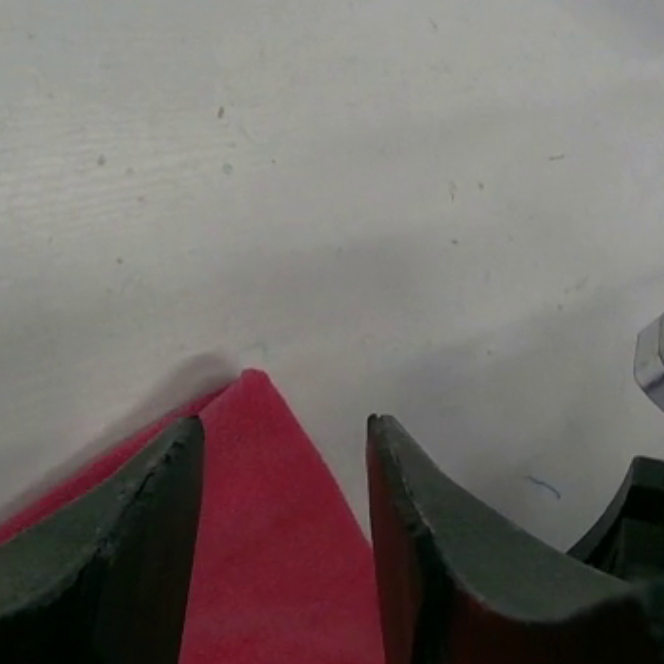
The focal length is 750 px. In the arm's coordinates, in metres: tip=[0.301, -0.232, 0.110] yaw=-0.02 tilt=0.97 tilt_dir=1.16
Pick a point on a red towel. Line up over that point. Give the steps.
Red towel: at (284, 653)
Where the gripper would land: (144, 386)
Offset right in the image: about 0.046 m
Offset up in the image: about -0.091 m
Image right, in the arm's axes = (cos(yaw), sin(yaw)) = (cos(-0.02), sin(-0.02)) = (1.000, -0.020)
Image up, in the arm's axes = (-sin(yaw), cos(yaw)) = (0.020, 1.000)
Move = offset right * image right + offset up * image up = 0.046 * (1.000, -0.020) + (-0.091) * (0.020, 1.000) = (0.044, -0.092) m
Goal = tip + move = (0.301, -0.232) + (0.044, -0.092) = (0.345, -0.324) m
Length of the move = sqrt(0.044^2 + (-0.092)^2) = 0.102 m
Lined up already (within 0.02 m)? 0.102 >= 0.02, so no
